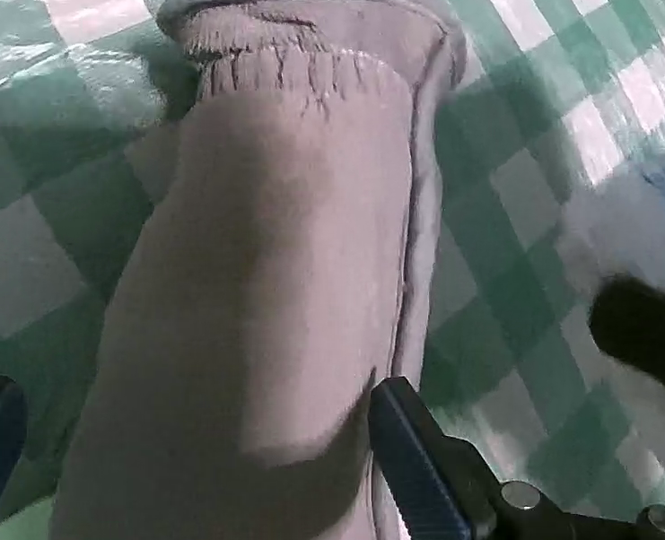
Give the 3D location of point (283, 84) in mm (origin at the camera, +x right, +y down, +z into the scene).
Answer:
(-9, -39, 112)

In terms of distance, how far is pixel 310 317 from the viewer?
10.7 cm

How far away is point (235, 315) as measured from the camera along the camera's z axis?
104 mm

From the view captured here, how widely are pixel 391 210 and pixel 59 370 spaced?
9.7 centimetres

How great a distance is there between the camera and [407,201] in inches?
5.27

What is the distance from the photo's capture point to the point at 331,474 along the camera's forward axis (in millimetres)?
112

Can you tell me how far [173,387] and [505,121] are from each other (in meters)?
0.177

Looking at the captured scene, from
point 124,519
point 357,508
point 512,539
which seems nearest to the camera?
point 512,539

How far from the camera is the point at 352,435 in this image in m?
0.116

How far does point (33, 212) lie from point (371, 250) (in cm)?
9.3

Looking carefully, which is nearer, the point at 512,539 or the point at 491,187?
the point at 512,539

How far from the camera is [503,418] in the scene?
0.200 meters

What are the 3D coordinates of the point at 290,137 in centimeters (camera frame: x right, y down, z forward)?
(-0.8, -2.7, 11.0)

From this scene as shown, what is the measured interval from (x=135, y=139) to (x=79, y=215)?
0.093ft

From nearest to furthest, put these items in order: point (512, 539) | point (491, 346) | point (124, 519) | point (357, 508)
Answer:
point (512, 539) < point (124, 519) < point (357, 508) < point (491, 346)

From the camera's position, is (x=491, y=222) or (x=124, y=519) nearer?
(x=124, y=519)

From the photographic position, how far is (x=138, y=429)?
102 mm

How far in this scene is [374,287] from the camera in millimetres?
120

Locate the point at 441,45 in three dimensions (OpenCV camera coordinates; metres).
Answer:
(0.032, -0.058, 0.136)

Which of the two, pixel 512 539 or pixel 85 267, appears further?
pixel 85 267

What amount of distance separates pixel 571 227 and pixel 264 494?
3.47 inches

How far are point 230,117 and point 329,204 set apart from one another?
27 millimetres

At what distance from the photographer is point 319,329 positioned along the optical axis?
10.8 cm
